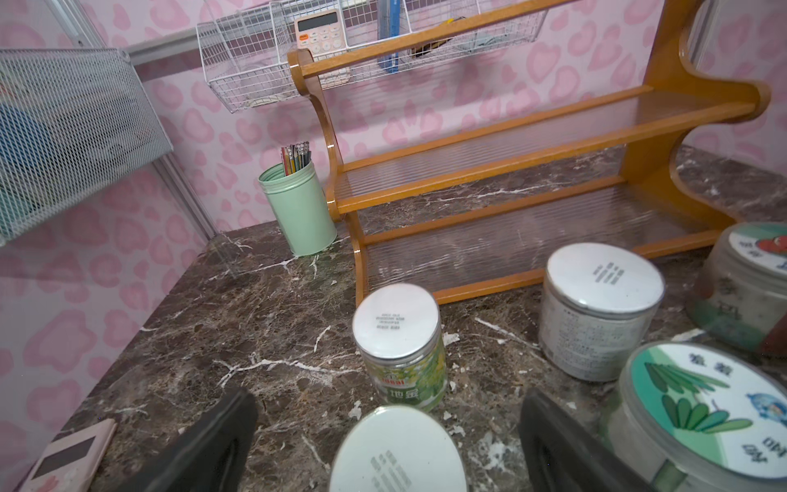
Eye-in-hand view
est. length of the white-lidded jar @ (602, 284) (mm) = 124
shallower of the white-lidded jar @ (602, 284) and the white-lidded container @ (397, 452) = white-lidded container
